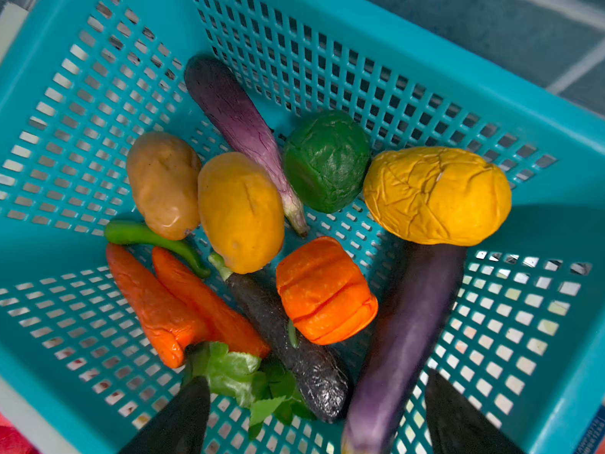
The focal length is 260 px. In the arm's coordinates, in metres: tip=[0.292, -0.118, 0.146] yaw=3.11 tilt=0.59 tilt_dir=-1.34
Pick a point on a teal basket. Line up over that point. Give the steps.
Teal basket: pixel (544, 326)
Spot straight below the gripper: (328, 335)
Error right in the image ≈ 0.112 m
Error up in the image ≈ 0.013 m
Image right, in the arm's axes = (cos(yaw), sin(yaw)) = (cos(3.11), sin(3.11)) = (-1.000, 0.032)
Image up, in the arm's axes = (-sin(yaw), cos(yaw)) = (-0.032, -1.000)
Move = error right × image right + error up × image up = 0.112 × (-1.000, 0.032) + 0.013 × (-0.032, -1.000) = (-0.112, -0.009) m
New position = tip + move = (0.292, -0.118) + (-0.112, -0.009) = (0.180, -0.127) m
Length of the move = √((-0.112)² + (-0.009)²) = 0.112 m
Lined up before moving (within 0.02 m)? 0.112 ≥ 0.02, so no
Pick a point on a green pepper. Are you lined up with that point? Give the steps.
Green pepper: pixel (124, 231)
Spot straight below the gripper: (328, 335)
Error right in the image ≈ -0.185 m
Error up in the image ≈ 0.070 m
Image right, in the arm's axes = (cos(yaw), sin(yaw)) = (cos(3.11), sin(3.11)) = (-1.000, 0.032)
Image up, in the arm's axes = (-sin(yaw), cos(yaw)) = (-0.032, -1.000)
Move = error right × image right + error up × image up = -0.185 × (-1.000, 0.032) + 0.070 × (-0.032, -1.000) = (0.183, -0.076) m
New position = tip + move = (0.292, -0.118) + (0.183, -0.076) = (0.475, -0.194) m
Length of the move = √(0.183² + (-0.076)²) = 0.198 m
Lined up (within 0.02 m)? 0.198 ≥ 0.02, so no
